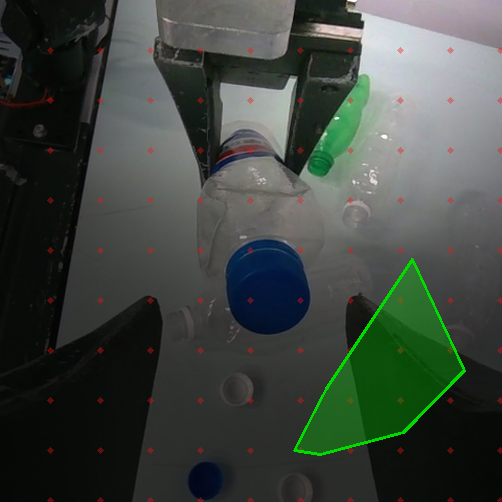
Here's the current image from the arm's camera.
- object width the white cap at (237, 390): 1.3 in
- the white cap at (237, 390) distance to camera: 17.3 in
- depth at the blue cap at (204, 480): 15.6 in
